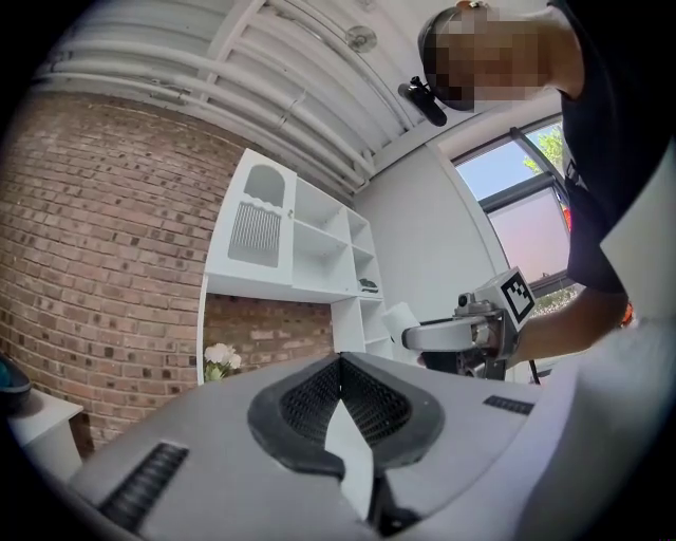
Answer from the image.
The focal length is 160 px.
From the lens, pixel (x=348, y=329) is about 91.8 cm away.
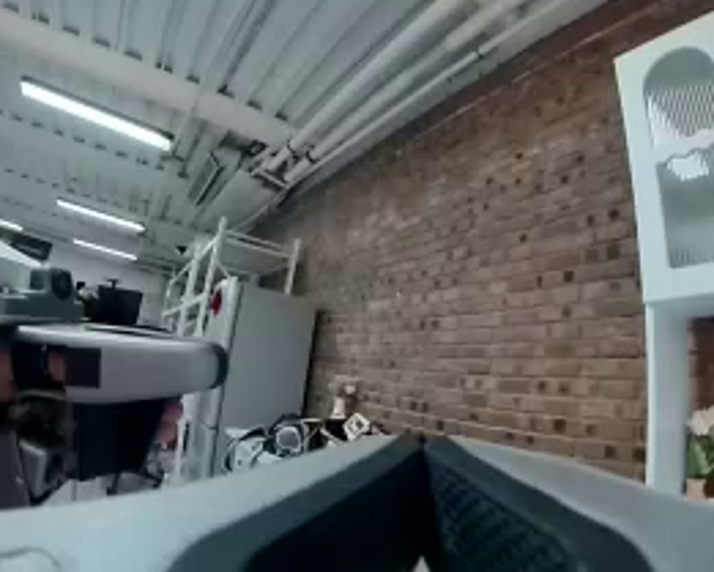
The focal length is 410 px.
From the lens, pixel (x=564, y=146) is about 139.2 cm away.
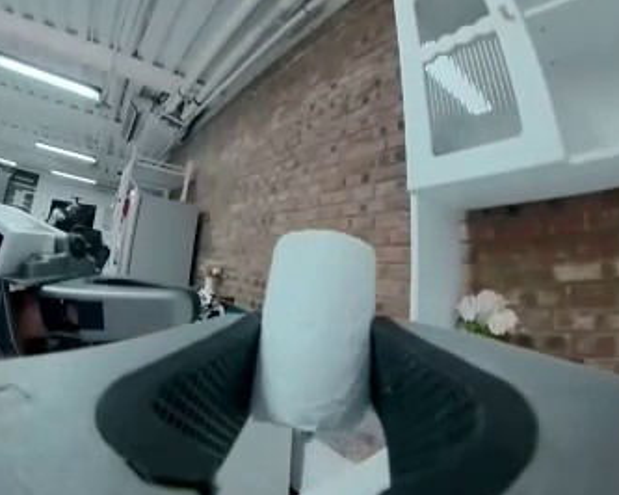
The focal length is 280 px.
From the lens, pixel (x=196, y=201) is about 276.3 cm away.
